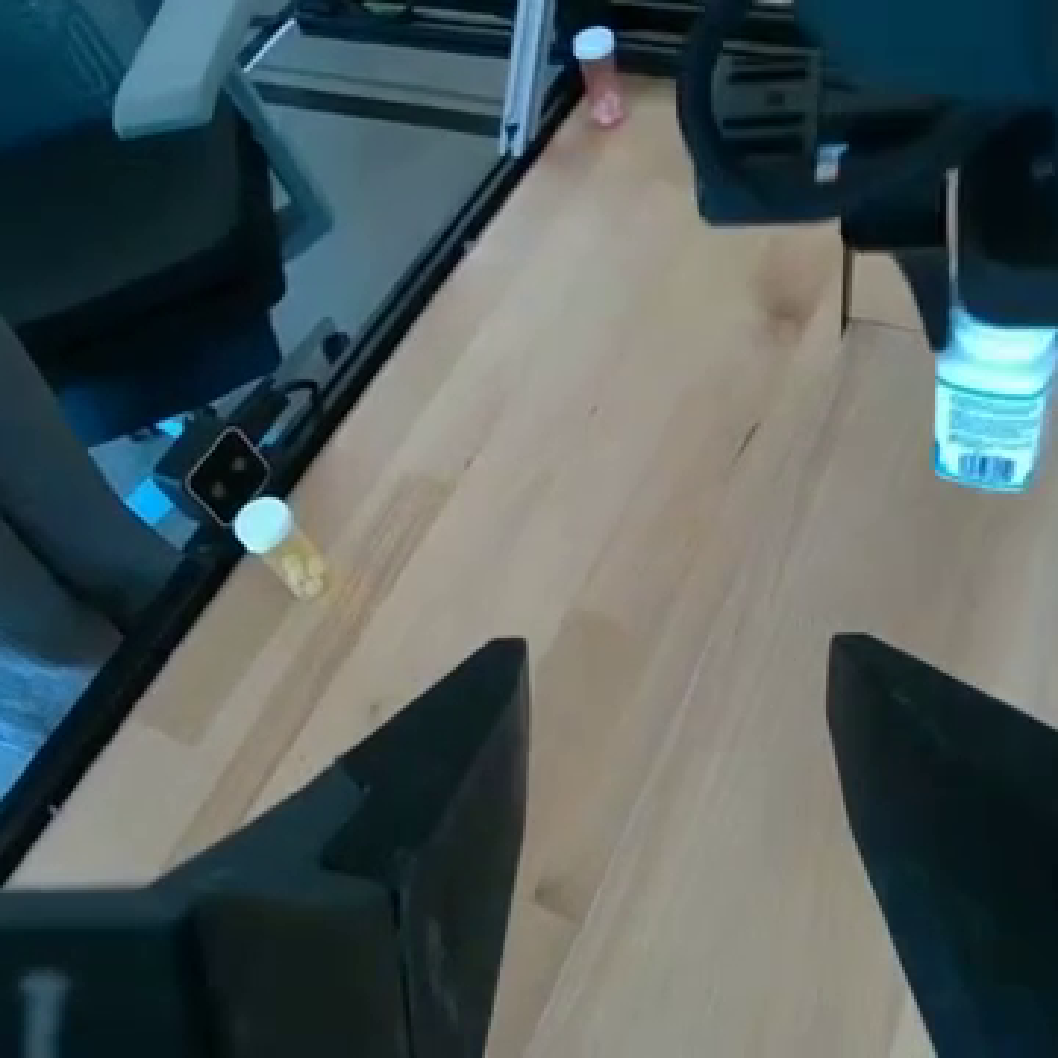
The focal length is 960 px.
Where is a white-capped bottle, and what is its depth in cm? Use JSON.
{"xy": [1000, 362], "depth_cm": 31.1}
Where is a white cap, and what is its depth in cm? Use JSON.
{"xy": [263, 527], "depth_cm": 45.4}
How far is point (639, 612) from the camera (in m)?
0.461
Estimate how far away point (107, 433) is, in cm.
108.3
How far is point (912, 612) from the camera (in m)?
0.389
